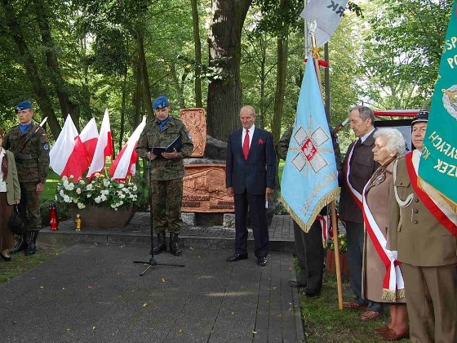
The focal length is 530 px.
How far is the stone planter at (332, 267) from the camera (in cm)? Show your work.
Edge pixels: (333, 249), (333, 275)
True size ≈ 31.2 cm
Size in pixels = 275 - 249 = 26 px
Depth = focal length · true size / size in pixels = 530 · 31.2 / 26 = 636.0 cm
